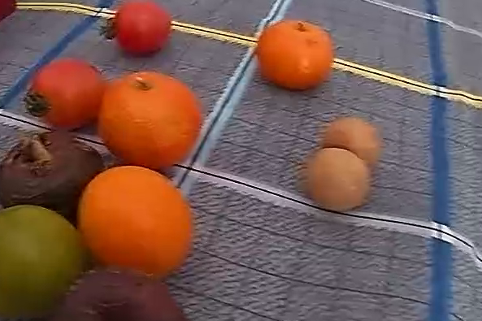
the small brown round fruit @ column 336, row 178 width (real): 1.0 inches
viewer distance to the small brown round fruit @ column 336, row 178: 7.1 inches
